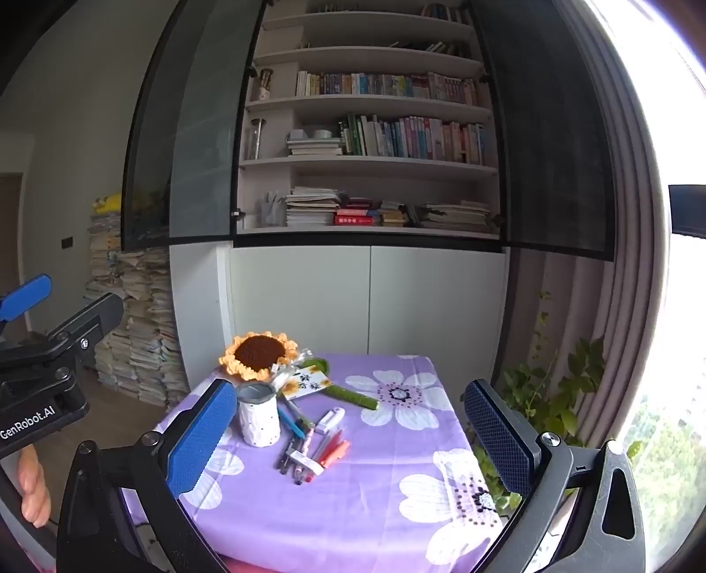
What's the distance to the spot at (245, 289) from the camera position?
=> 38.2 in
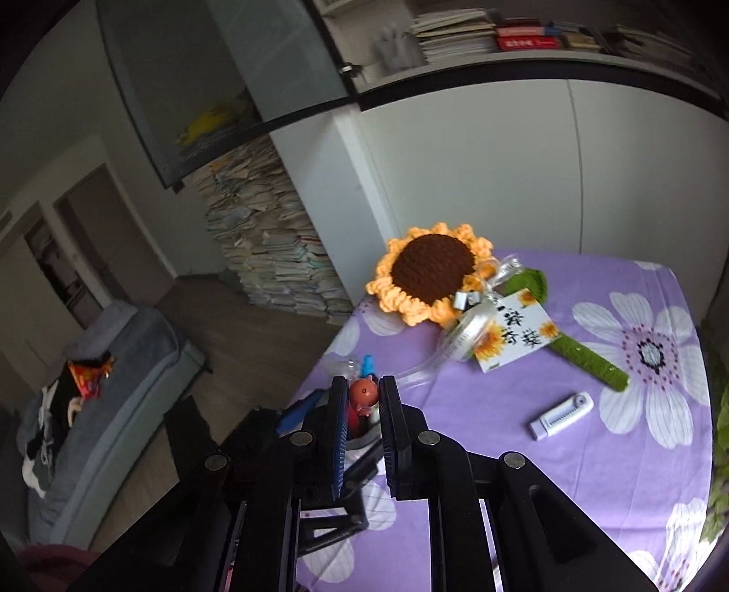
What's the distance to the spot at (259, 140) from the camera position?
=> 31.5 in
